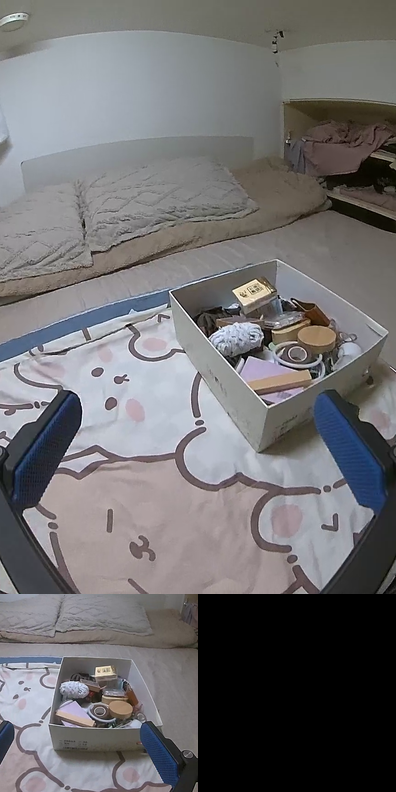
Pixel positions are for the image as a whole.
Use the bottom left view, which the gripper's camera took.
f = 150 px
> Tell me the distance between the cartoon-print cloth at pixel <4, 701> and the white cardboard box at pixel <96, 738>.
35.5 centimeters.
> How far into the scene is the tape roll at pixel <100, 711>, counting from the camera?
39.5 centimeters.
> Estimate, in the real 3D scene, the distance from the folded beige quilt at pixel <161, 636> to the round wooden lid at pixel <121, 709>.
84.9 centimeters.
> Between the grey yarn ball at pixel <74, 689> and the gold box at pixel <105, 671>, how far is it?
13.8 centimeters.
> Give me the range from the camera to the gold box at pixel <105, 671>.
48.8 centimeters.
> The spot at pixel <70, 609> farther than the round wooden lid at pixel <121, 709> by?
49.3 centimeters.
> What's the distance between the tape roll at pixel <100, 711> and the spot at pixel <142, 767>?
19.0 centimeters.
> quick q: the white cardboard box at pixel <96, 738> under 50 centimeters from the cam?
Yes.
